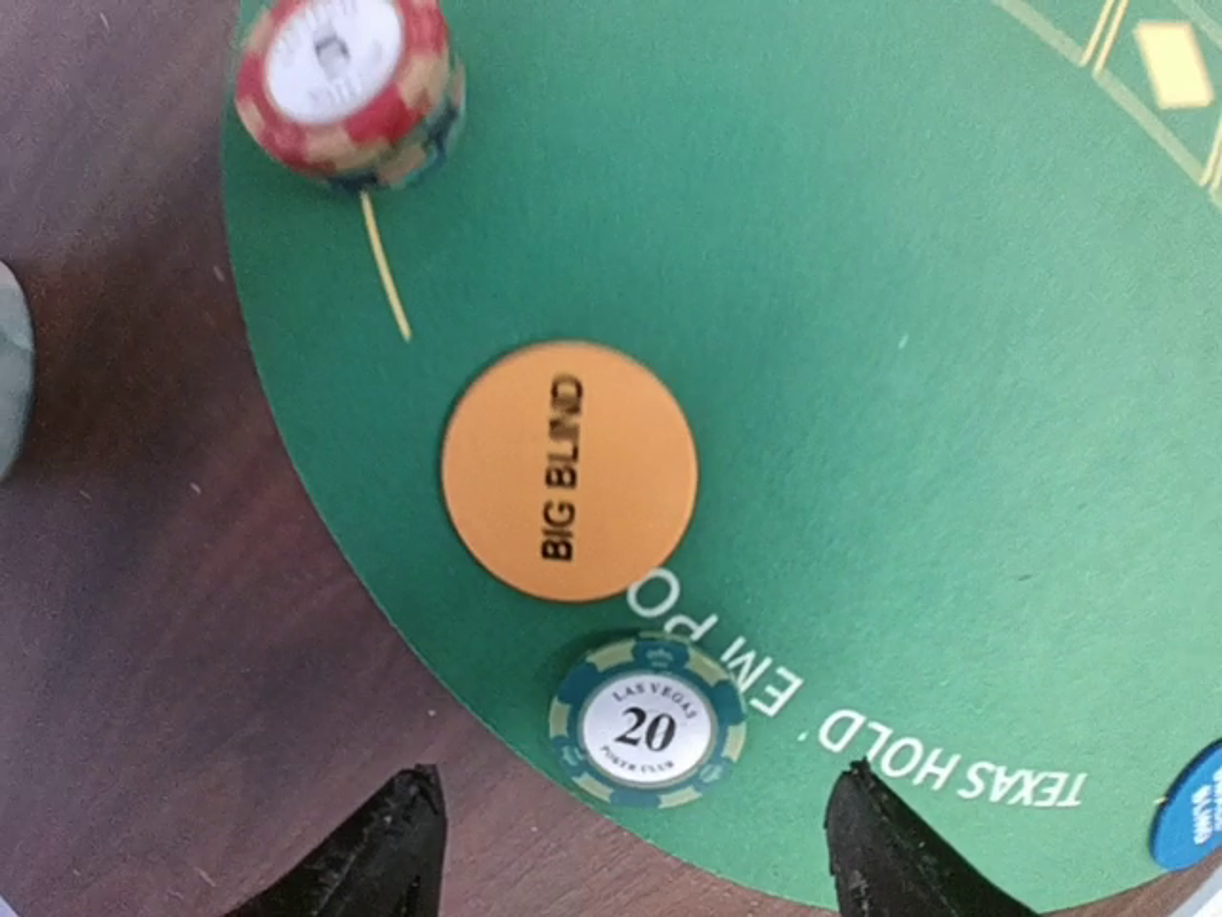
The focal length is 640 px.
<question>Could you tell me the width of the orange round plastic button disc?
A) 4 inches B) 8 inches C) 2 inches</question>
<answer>C) 2 inches</answer>
